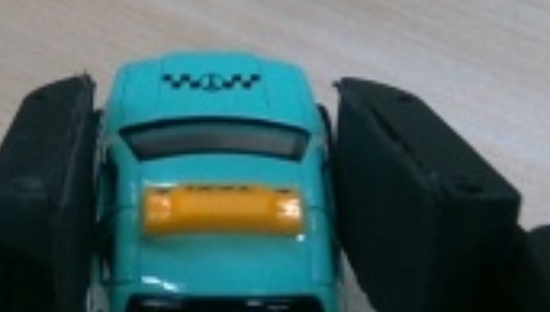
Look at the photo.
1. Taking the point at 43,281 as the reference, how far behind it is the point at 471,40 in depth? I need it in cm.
7.8 centimeters
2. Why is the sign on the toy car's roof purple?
It isn't purple; it's orange-yellow.
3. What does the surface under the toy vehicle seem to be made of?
Wood, or a wood-look material.
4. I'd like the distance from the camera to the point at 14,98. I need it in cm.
13.4 centimeters
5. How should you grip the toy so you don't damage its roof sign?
Hold it gently by its sides.
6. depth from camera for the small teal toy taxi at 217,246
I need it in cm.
8.1 centimeters
